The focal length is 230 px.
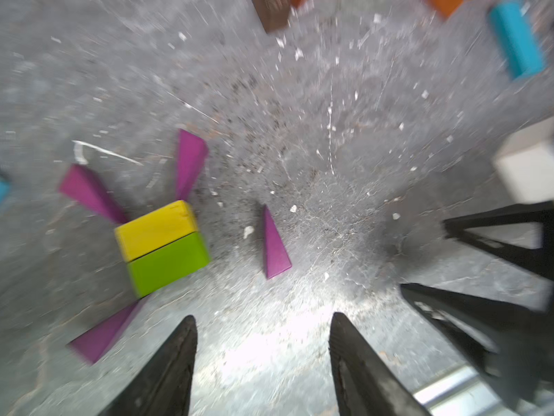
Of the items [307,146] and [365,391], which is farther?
[307,146]

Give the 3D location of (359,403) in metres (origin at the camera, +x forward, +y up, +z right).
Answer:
(0.069, -0.051, 0.023)

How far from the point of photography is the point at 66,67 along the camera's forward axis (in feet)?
0.741

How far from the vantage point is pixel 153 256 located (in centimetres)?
19.3

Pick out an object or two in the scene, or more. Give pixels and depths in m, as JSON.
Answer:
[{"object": "green block", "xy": [168, 262], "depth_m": 0.195}, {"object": "yellow block", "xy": [157, 228], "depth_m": 0.196}]

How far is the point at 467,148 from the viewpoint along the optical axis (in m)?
0.282

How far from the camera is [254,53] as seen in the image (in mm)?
257

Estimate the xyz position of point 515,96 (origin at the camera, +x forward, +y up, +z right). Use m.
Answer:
(0.300, 0.129, 0.294)

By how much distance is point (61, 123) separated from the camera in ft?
0.722

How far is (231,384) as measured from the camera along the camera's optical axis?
21.9cm

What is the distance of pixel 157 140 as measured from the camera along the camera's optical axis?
232mm

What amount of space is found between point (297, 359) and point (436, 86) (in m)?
0.328

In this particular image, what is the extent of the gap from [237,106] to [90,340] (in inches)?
9.40

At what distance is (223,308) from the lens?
0.737ft

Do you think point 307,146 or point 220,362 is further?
point 307,146

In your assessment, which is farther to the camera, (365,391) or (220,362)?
(220,362)

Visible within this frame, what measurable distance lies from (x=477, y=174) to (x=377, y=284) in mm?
171

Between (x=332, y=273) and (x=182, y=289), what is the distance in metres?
0.150
